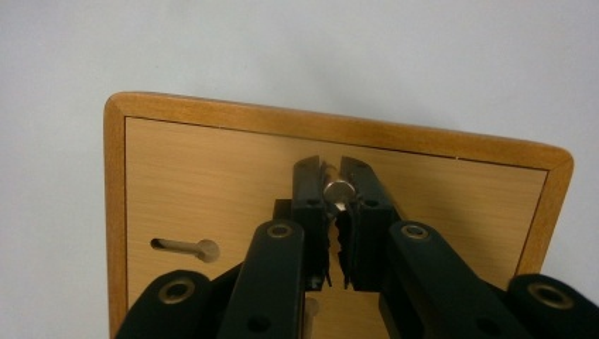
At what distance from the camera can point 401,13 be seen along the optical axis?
0.724 ft

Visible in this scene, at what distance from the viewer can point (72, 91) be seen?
19.8 cm

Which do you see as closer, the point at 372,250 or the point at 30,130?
the point at 372,250

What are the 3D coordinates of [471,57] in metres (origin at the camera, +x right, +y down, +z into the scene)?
(0.119, -0.078, 0.210)

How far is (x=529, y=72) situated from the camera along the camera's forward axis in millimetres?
207

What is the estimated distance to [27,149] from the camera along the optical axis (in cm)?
18.6

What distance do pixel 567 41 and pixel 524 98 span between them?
60 mm

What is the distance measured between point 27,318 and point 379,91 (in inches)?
9.31

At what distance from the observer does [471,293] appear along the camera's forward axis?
53 mm

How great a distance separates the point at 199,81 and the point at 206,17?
0.053m

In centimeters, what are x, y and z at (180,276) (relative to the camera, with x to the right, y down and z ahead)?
(-2.4, 2.1, 6.1)

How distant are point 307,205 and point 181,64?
17.1 centimetres

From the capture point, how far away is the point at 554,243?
6.91 inches

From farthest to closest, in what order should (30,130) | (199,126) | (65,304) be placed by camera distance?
(30,130) > (65,304) > (199,126)

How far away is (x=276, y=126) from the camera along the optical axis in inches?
4.55

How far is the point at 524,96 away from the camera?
0.201m

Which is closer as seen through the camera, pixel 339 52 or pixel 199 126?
pixel 199 126
